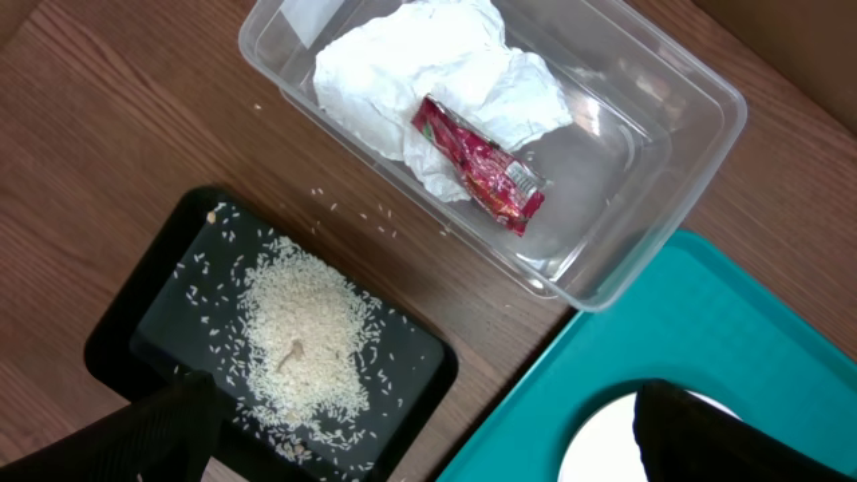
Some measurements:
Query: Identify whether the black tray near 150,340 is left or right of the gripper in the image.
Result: left
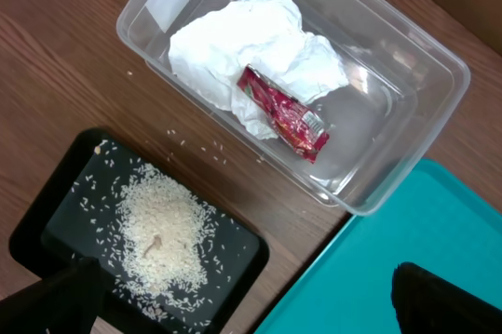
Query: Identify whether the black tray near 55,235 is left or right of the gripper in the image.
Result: left
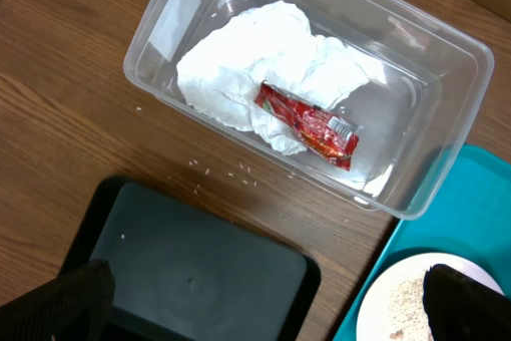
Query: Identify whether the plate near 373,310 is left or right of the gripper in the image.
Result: right
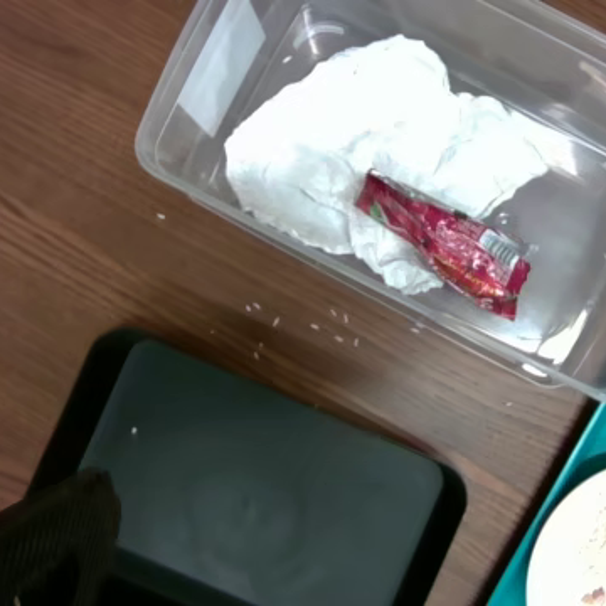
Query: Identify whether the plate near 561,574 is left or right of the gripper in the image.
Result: right
